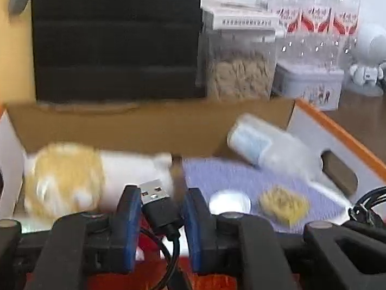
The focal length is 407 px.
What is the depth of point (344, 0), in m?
0.665
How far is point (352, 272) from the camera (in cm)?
6.9
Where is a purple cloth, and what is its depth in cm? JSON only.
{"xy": [231, 176], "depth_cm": 33.5}
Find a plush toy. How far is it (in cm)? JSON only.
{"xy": [79, 176], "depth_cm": 28.0}
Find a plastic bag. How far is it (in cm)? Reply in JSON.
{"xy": [275, 149], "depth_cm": 36.2}
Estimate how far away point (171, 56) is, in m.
0.566
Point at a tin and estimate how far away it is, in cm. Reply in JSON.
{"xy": [306, 87], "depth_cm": 59.5}
